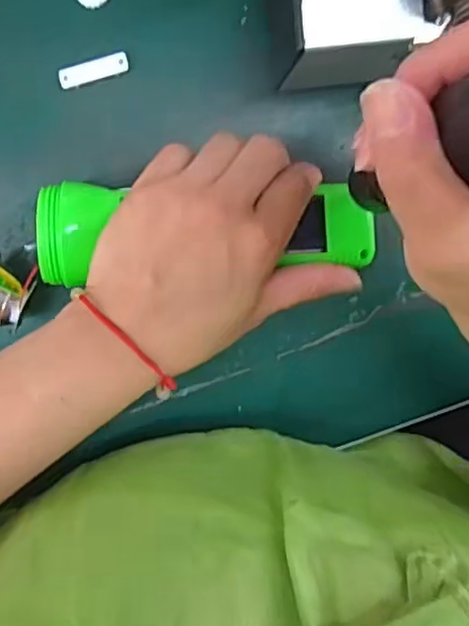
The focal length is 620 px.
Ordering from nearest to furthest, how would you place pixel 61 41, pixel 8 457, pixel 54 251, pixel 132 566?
pixel 132 566 < pixel 8 457 < pixel 54 251 < pixel 61 41

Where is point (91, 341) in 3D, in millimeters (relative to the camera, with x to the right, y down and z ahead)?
(-62, 11, 261)

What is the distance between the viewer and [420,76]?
193 mm

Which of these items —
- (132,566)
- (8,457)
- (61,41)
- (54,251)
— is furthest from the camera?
(61,41)

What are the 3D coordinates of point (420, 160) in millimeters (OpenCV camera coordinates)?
(53, -45, 184)

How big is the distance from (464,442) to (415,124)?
230 millimetres

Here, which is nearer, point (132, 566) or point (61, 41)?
point (132, 566)

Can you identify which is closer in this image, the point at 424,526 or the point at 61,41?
the point at 424,526

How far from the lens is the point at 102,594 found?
22.0 centimetres

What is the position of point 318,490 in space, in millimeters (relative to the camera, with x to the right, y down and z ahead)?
(34, 75, 285)

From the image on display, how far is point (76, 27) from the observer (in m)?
0.316

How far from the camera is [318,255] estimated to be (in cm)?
30.9

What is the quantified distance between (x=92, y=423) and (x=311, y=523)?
0.321ft

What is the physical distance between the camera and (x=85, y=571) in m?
0.229

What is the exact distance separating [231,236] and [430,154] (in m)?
0.099

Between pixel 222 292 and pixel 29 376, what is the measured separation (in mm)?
91

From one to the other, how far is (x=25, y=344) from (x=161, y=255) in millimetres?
74

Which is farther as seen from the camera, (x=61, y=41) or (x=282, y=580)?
(x=61, y=41)

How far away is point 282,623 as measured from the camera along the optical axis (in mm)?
238

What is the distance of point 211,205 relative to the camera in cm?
26.8

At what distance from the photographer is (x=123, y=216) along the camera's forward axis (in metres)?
0.272

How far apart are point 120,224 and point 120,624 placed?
0.507 ft

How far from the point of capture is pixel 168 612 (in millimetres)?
222
